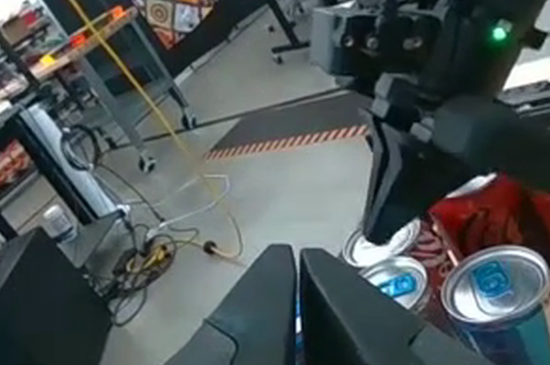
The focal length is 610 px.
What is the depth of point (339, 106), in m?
3.50
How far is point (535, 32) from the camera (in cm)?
31.9
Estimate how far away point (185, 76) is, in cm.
587.2
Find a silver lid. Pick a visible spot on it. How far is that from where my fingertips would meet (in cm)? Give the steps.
Where the fingertips would meet: at (297, 272), depth ≈ 11.0 cm
Silver lid: at (501, 283), depth ≈ 29.4 cm
Forward = object depth - fingertip depth = 29.4 - 11.0 = 18.4 cm
Right of the fingertips ≈ 11.6 cm
Down from the fingertips ≈ 3.8 cm
Straight-line distance = √(forward² + right² + down²) = √(18.4² + 11.6² + 3.8²) = 22.1 cm
